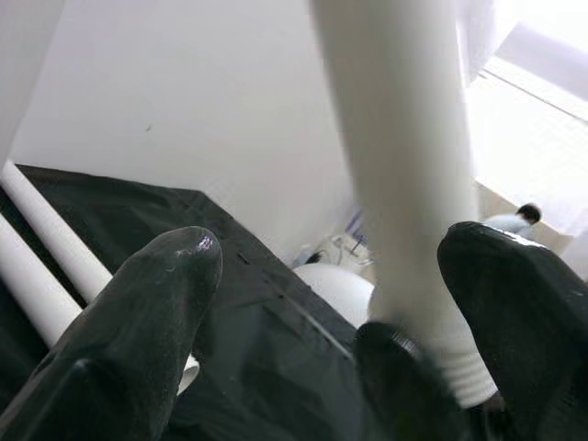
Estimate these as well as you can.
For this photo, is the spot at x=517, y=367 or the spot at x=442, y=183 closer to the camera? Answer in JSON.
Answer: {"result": "spot at x=517, y=367"}
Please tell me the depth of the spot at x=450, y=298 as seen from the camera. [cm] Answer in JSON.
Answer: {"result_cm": 10.6}
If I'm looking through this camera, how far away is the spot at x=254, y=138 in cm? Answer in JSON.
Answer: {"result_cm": 78.2}
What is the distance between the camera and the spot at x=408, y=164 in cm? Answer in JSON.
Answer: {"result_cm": 10.1}
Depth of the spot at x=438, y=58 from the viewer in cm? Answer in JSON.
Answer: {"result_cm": 9.1}
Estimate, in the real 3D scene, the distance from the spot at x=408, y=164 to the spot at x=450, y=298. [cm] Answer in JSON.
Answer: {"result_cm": 4.0}
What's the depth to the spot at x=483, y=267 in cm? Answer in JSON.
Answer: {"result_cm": 8.2}
